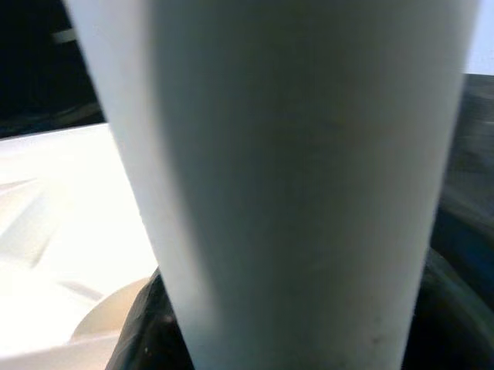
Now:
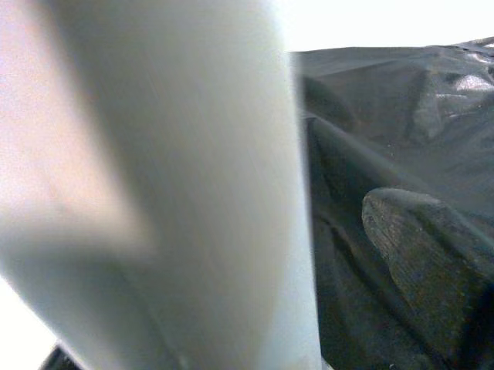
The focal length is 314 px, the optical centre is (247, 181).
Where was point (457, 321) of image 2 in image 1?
on the gripper
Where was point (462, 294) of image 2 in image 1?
on the gripper
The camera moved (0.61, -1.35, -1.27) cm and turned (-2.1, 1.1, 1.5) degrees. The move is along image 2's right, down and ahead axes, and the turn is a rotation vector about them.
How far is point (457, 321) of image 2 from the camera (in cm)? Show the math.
Match in image 1: it moves with the camera, so can't triangulate
Depth by eye ≈ 6.7 cm
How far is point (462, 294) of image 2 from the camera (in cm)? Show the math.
Match in image 1: it moves with the camera, so can't triangulate
Depth by eye ≈ 6.5 cm
